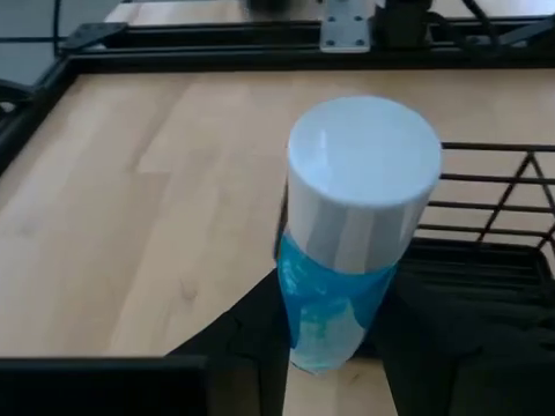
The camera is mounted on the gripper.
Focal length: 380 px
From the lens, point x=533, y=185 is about 27.7 centimeters away.
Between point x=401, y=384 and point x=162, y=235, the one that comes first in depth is point x=401, y=384.
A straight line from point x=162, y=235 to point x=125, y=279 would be 4.0 centimeters long.
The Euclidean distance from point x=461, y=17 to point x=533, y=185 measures 22.7 centimeters.
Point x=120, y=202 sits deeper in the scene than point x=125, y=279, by 4.5 centimeters.
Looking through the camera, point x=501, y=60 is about 36.9 centimeters away.
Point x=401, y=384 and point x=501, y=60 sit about 39.9 centimeters from each other.
